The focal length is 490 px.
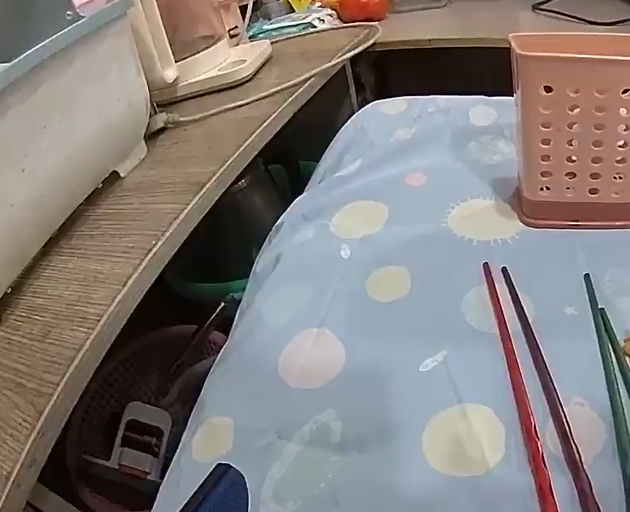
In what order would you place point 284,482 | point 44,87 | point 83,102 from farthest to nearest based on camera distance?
1. point 83,102
2. point 44,87
3. point 284,482

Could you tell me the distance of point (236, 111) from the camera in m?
0.55

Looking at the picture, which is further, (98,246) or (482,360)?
(98,246)

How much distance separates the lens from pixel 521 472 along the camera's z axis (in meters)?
0.22

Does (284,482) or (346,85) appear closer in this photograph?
(284,482)

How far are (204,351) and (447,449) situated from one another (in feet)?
1.48

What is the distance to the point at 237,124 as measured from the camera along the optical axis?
52.0 cm

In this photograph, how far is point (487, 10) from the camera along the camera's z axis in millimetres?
806

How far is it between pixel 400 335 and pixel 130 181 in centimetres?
33.4

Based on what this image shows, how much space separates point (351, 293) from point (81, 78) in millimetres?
321

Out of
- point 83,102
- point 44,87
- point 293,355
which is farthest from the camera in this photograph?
point 83,102

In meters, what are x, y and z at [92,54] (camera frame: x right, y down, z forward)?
(-0.219, -0.192, 0.404)

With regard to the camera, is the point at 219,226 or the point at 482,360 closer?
the point at 482,360

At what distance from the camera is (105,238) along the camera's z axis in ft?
1.35

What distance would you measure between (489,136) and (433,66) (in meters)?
0.44

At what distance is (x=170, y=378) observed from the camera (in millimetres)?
642

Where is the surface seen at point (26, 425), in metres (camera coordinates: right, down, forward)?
(-0.198, 0.099, 0.270)

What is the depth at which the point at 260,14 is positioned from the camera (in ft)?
3.07

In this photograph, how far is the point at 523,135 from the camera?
0.33 m

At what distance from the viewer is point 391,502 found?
0.23m

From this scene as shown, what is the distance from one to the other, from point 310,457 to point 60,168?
0.34m

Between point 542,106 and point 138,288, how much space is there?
318mm

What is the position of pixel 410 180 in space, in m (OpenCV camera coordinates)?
(0.088, -0.072, 0.452)
